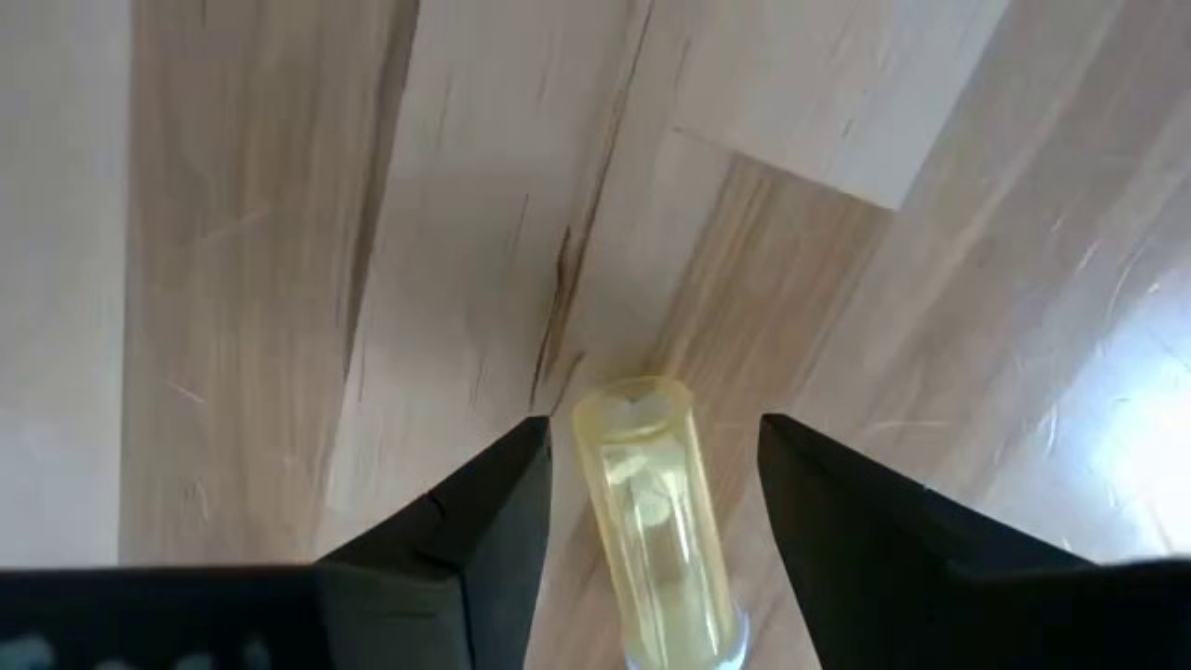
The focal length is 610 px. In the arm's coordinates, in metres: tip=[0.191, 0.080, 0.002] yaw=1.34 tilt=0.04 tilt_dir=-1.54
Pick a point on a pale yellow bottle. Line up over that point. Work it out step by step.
Pale yellow bottle: pixel (652, 512)
Where the gripper would land: (662, 410)
Gap right in the picture ≈ -0.002 m
Gap up in the picture ≈ -0.022 m
Picture right, in the arm's axes = (cos(yaw), sin(yaw)) = (cos(1.34), sin(1.34)) = (0.229, 0.973)
Picture up, in the arm's axes = (-sin(yaw), cos(yaw)) = (-0.973, 0.229)
Move = gap right × picture right + gap up × picture up = -0.002 × (0.229, 0.973) + (-0.022) × (-0.973, 0.229) = (0.021, -0.007) m
Target = tip + move = (0.191, 0.080) + (0.021, -0.007) = (0.212, 0.073) m
Distance to move = √(0.021² + (-0.007)²) = 0.022 m
Already lined up (within 0.02 m)? 0.022 ≥ 0.02, so no
